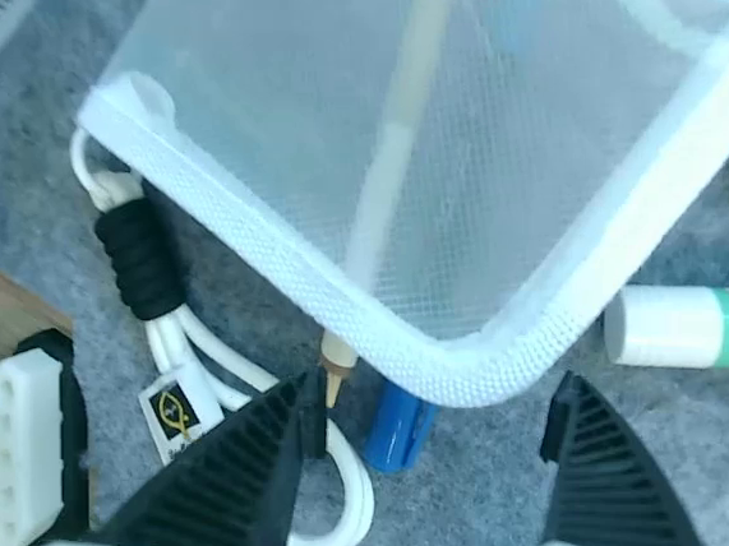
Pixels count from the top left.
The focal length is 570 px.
The distance separating pixel <451, 144> and the black sleeve at pixel <139, 258> is roughly 9.1 centimetres.
The estimated depth of the black sleeve at pixel <139, 258> from the camera is 16.0 centimetres.
The depth of pixel <526, 523> is 16.2 centimetres.
The beige pen at pixel <393, 188> has a depth from the camera of 15.9 centimetres.
Pixel <273, 132> is at a depth of 16.3 centimetres.
